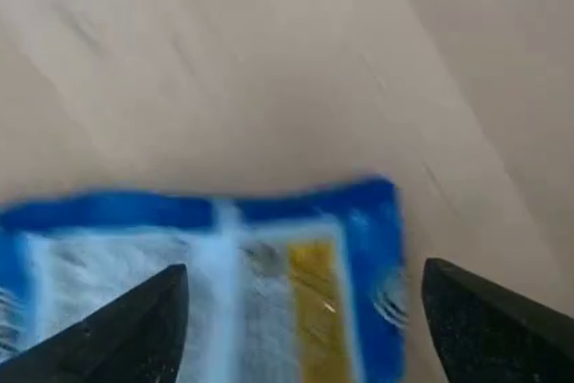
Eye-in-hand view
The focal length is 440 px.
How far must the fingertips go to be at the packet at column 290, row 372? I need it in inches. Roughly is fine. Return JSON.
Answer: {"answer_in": 1}
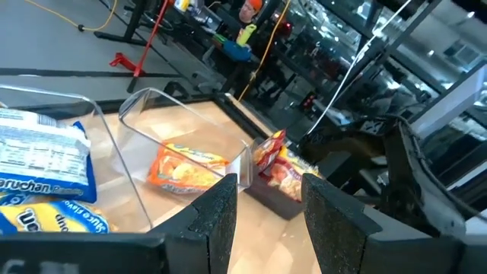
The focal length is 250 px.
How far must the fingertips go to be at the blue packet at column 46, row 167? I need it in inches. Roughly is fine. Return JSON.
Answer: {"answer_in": 11}
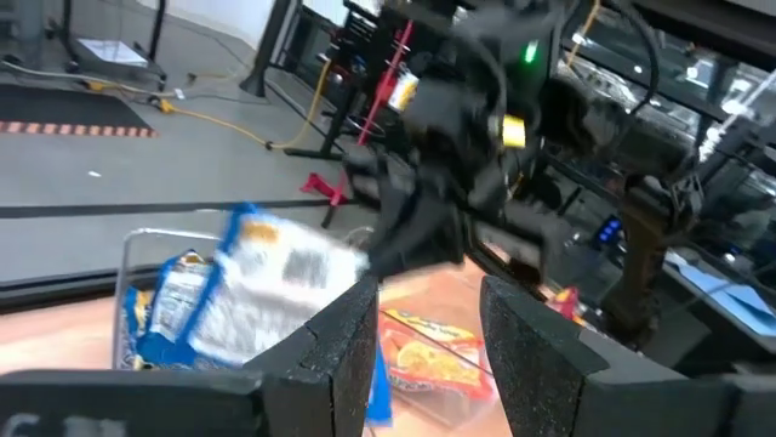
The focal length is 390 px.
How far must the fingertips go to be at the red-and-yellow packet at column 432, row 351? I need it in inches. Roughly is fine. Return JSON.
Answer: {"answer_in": 13}
